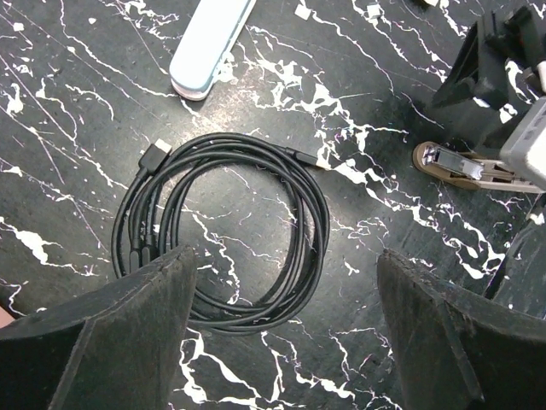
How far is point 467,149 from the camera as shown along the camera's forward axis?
347 mm

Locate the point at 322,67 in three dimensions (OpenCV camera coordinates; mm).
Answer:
(43, -119, 318)

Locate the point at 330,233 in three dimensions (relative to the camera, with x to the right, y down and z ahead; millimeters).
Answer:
(50, 25, 317)

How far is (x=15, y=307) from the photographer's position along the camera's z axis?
26.5cm

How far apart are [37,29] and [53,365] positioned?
29.3 cm

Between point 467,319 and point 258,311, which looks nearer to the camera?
point 467,319

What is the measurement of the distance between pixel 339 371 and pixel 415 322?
24.0 cm

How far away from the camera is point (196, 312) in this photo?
0.284m

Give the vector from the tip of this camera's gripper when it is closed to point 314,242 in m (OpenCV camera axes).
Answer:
(0.030, 0.012, 0.162)

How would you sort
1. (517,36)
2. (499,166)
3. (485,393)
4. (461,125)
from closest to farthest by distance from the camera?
(485,393) → (517,36) → (499,166) → (461,125)

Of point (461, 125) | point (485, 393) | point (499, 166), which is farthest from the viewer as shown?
point (461, 125)

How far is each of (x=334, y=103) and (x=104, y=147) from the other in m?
0.189

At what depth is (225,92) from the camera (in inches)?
11.82

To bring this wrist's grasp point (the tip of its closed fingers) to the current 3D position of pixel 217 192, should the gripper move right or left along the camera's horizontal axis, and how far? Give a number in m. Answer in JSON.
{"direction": "left", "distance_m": 0.049}

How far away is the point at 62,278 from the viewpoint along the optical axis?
0.892 feet

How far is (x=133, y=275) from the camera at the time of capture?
10.9 centimetres

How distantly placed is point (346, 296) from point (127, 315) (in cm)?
25.5

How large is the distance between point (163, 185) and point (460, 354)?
0.251 meters

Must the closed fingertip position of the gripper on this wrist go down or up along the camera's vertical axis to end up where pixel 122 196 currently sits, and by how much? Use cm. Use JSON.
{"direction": "up", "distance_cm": 2.6}

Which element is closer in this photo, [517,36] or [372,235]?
[517,36]

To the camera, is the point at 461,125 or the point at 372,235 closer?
the point at 372,235

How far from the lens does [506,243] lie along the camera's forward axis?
1.160 feet

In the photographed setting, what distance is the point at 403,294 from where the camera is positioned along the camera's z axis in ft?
0.365

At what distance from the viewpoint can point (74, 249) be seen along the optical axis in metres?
0.274

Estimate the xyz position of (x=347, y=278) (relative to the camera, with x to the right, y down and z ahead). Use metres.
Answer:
(0.065, 0.064, 0.318)

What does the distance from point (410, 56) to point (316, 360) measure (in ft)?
0.937

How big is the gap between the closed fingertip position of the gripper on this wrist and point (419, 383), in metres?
0.069
